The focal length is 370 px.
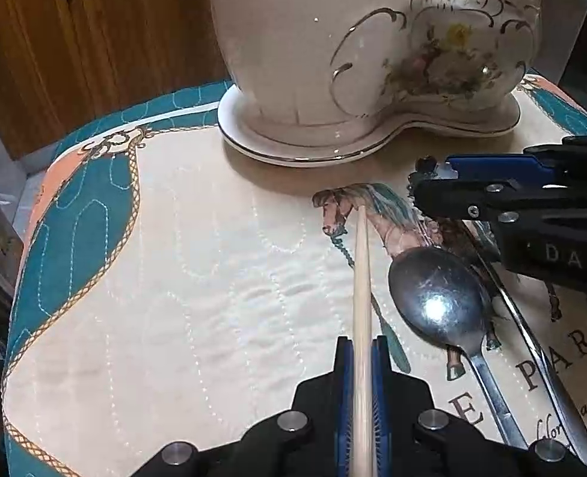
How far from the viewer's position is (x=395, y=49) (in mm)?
133

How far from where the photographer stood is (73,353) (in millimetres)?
132

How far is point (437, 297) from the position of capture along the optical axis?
0.467 ft

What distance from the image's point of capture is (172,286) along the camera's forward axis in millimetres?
152

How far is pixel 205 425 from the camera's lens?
4.58 inches

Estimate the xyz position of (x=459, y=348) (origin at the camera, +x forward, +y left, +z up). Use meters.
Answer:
(0.128, -0.063, -0.043)

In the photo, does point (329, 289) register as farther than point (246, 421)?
Yes

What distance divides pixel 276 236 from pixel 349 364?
78 mm

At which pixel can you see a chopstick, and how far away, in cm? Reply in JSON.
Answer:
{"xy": [361, 280], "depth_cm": 14.5}

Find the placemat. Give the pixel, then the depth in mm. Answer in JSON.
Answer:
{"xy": [171, 286], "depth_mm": 152}

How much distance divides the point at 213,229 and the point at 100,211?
68mm

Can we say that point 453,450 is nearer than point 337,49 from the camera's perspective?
Yes

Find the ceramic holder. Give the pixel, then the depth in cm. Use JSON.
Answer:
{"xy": [363, 40], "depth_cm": 12.3}

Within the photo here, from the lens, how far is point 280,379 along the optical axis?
0.127 m

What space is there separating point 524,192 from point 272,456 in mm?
117

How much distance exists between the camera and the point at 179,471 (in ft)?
0.207

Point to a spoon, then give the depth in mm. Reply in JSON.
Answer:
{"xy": [438, 301], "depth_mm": 141}

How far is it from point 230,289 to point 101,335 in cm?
6.0

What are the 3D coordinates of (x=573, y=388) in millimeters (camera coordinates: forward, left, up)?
(111, -113, -61)

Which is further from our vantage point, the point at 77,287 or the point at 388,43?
the point at 77,287

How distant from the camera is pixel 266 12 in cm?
11.7
